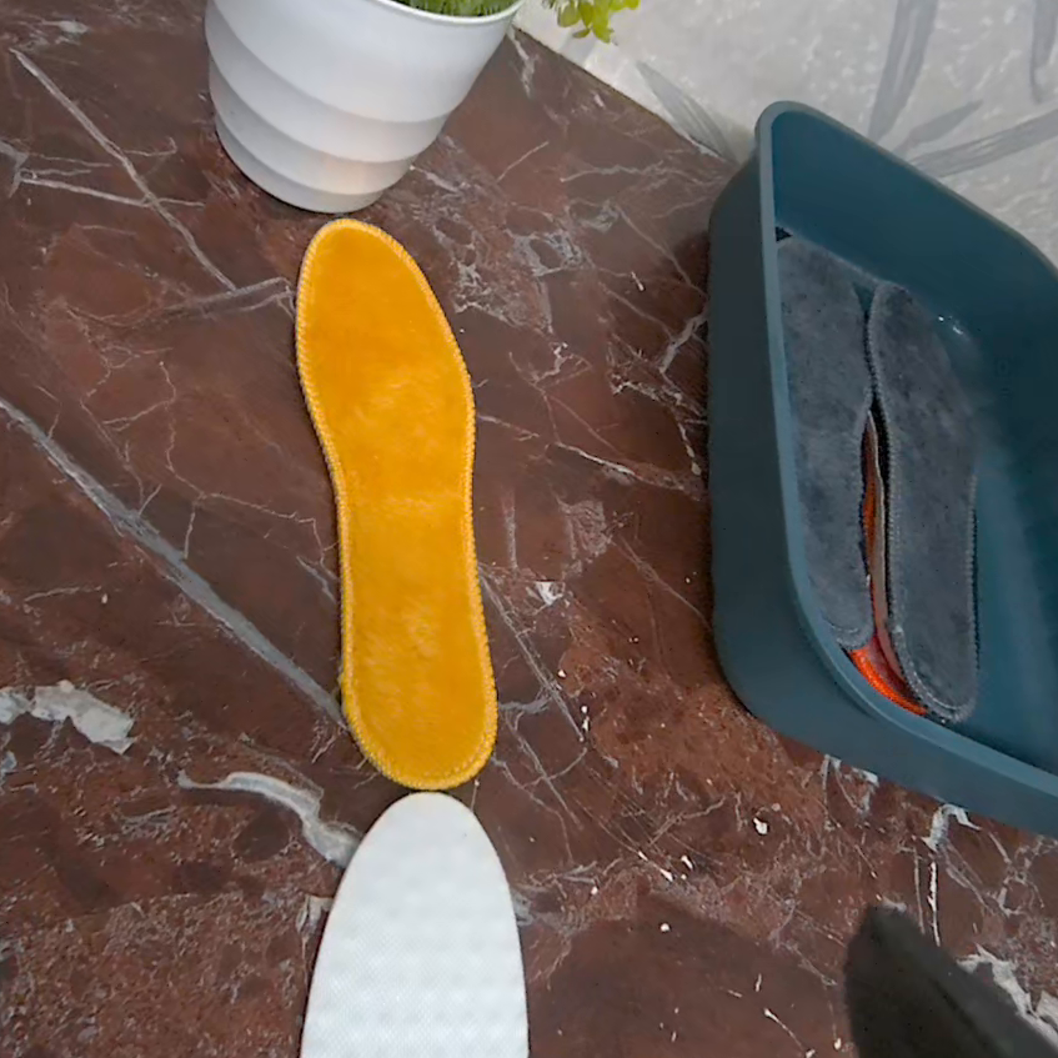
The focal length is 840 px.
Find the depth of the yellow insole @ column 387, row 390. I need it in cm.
35.7 centimeters
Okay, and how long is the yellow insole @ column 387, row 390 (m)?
0.237 meters
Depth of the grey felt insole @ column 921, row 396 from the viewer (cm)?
45.0 centimeters
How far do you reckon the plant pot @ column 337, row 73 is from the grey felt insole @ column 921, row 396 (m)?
0.343 meters
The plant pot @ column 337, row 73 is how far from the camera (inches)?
12.4 inches
